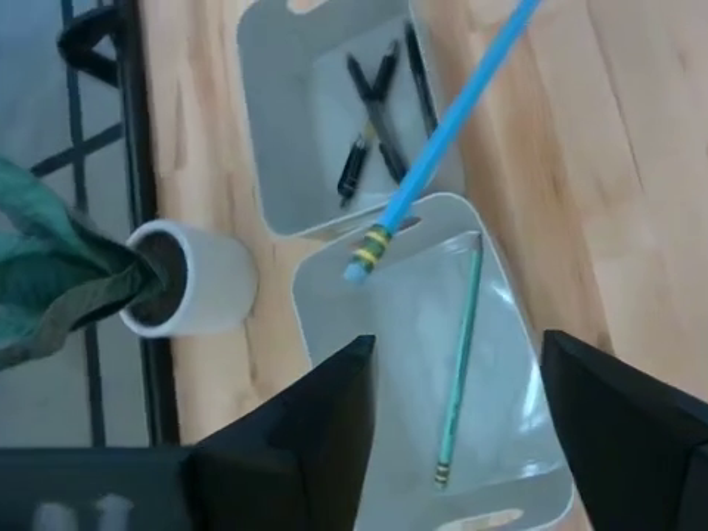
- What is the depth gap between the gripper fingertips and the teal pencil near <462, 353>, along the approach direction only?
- Moving straight along its axis, the tool tip reaches the level of the teal pencil near <462, 353> after 0.213 m.
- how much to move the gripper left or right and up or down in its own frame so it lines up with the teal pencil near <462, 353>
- To line the gripper up with the teal pencil near <462, 353> in its own frame, it should move 0.025 m to the right and 0.121 m down.
